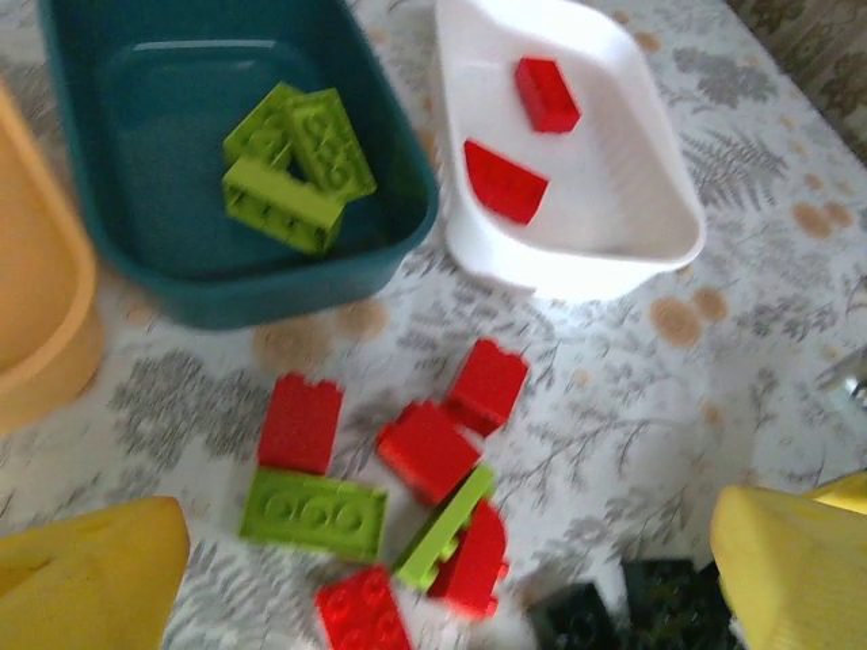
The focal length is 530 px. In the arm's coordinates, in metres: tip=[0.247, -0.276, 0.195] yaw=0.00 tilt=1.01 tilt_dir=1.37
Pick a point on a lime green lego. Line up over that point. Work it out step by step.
Lime green lego: pixel (317, 513)
Where the gripper would land: (340, 585)
Offset right in the image ≈ -0.011 m
Offset up in the image ≈ 0.030 m
Image right, in the arm's axes = (cos(yaw), sin(yaw)) = (cos(0.00), sin(0.00)) = (1.000, 0.000)
Image up, in the arm's axes = (-sin(yaw), cos(yaw)) = (0.000, 1.000)
Move = offset right * image right + offset up * image up = -0.011 * (1.000, 0.000) + 0.030 * (0.000, 1.000) = (-0.011, 0.030) m
Goal = tip + move = (0.247, -0.276) + (-0.011, 0.030) = (0.236, -0.246) m
Length of the move = sqrt((-0.011)^2 + 0.030^2) = 0.032 m
Lined up before moving (within 0.02 m)? 0.032 >= 0.02, so no
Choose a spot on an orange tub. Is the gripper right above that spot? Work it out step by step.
Orange tub: pixel (34, 263)
Where the gripper would land: (340, 585)
Offset right in the image ≈ -0.164 m
Offset up in the image ≈ 0.145 m
Image right, in the arm's axes = (cos(yaw), sin(yaw)) = (cos(0.00), sin(0.00)) = (1.000, 0.000)
Image up, in the arm's axes = (-sin(yaw), cos(yaw)) = (0.000, 1.000)
Move = offset right * image right + offset up * image up = -0.164 * (1.000, 0.000) + 0.145 * (0.000, 1.000) = (-0.164, 0.145) m
Goal = tip + move = (0.247, -0.276) + (-0.164, 0.145) = (0.083, -0.131) m
Length of the move = sqrt((-0.164)^2 + 0.145^2) = 0.219 m
Lined up (within 0.02 m)? 0.219 >= 0.02, so no
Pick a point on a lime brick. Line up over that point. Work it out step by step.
Lime brick: pixel (327, 145)
Where the gripper would land: (340, 585)
Offset right in the image ≈ -0.029 m
Offset up in the image ≈ 0.234 m
Image right, in the arm's axes = (cos(yaw), sin(yaw)) = (cos(0.00), sin(0.00)) = (1.000, 0.000)
Image up, in the arm's axes = (-sin(yaw), cos(yaw)) = (0.000, 1.000)
Move = offset right * image right + offset up * image up = -0.029 * (1.000, 0.000) + 0.234 * (0.000, 1.000) = (-0.029, 0.234) m
Goal = tip + move = (0.247, -0.276) + (-0.029, 0.234) = (0.218, -0.042) m
Length of the move = sqrt((-0.029)^2 + 0.234^2) = 0.236 m
Lined up before moving (within 0.02 m)? 0.236 >= 0.02, so no
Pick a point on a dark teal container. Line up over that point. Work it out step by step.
Dark teal container: pixel (157, 77)
Where the gripper would land: (340, 585)
Offset right in the image ≈ -0.142 m
Offset up in the image ≈ 0.296 m
Image right, in the arm's axes = (cos(yaw), sin(yaw)) = (cos(0.00), sin(0.00)) = (1.000, 0.000)
Image up, in the arm's axes = (-sin(yaw), cos(yaw)) = (0.000, 1.000)
Move = offset right * image right + offset up * image up = -0.142 * (1.000, 0.000) + 0.296 * (0.000, 1.000) = (-0.142, 0.296) m
Goal = tip + move = (0.247, -0.276) + (-0.142, 0.296) = (0.105, 0.020) m
Length of the move = sqrt((-0.142)^2 + 0.296^2) = 0.328 m
Lined up before moving (within 0.02 m)? 0.328 >= 0.02, so no
